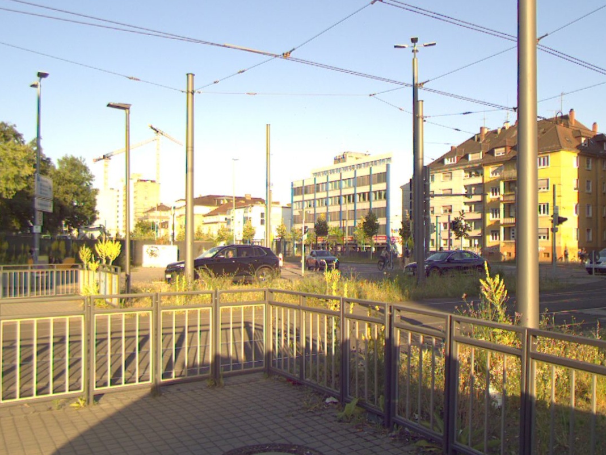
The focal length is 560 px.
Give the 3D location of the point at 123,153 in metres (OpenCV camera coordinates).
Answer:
(-4.26, -1.70, 13.35)

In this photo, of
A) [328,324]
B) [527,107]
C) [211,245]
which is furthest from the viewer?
[211,245]

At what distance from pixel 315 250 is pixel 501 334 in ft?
131

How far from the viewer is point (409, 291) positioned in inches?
635

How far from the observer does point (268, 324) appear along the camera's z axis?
19.8ft

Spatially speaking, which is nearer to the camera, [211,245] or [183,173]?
[183,173]

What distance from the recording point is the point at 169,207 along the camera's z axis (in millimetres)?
26709

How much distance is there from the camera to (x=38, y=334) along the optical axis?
29.5ft

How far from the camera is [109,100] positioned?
43.6 ft

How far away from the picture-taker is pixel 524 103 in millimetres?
6970

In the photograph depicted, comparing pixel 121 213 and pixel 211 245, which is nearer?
pixel 121 213

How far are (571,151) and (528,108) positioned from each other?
3136 inches

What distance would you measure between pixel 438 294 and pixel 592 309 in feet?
14.4

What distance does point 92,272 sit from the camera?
13960 millimetres

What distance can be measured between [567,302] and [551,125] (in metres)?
73.7

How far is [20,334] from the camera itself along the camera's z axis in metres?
9.01

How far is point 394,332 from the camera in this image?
9198mm

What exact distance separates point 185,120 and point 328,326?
11968 millimetres

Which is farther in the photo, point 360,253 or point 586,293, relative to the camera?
point 360,253

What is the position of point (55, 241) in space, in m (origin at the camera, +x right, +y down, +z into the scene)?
(-19.98, 1.11, 45.50)

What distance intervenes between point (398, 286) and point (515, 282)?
11044 millimetres

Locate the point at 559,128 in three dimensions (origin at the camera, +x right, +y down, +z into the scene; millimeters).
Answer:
(36399, -13451, 78820)

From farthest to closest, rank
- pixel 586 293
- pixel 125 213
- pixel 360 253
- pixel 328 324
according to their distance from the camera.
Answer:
pixel 360 253 > pixel 586 293 > pixel 125 213 > pixel 328 324
